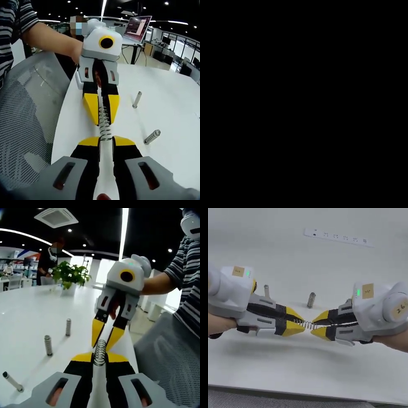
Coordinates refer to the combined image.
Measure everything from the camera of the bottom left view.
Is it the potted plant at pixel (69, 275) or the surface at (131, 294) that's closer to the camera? the surface at (131, 294)
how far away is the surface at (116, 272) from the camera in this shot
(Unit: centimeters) 15.2 centimeters
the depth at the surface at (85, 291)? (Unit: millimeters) 1191 millimeters
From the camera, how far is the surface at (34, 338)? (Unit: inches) 7.8 inches
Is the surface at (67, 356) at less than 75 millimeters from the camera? no
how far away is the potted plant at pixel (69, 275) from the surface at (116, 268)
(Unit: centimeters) 69.9 centimeters
